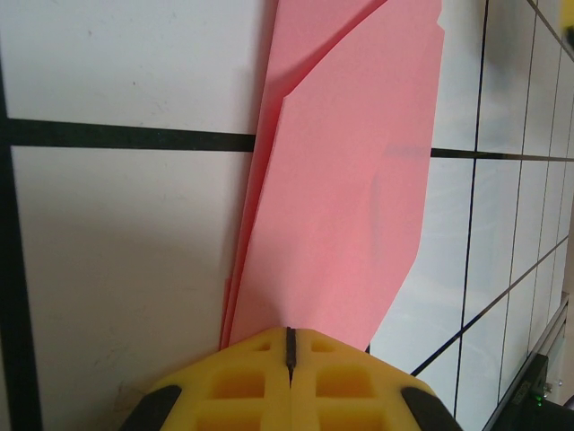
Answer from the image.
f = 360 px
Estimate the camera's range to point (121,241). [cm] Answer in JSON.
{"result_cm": 6.4}
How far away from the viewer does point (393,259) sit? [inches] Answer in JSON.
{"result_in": 5.3}
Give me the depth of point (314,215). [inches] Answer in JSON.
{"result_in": 3.9}
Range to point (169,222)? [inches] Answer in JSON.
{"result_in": 2.8}
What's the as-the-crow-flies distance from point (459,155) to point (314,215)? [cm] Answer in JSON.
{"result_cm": 11.1}
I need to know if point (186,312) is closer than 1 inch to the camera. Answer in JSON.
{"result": false}
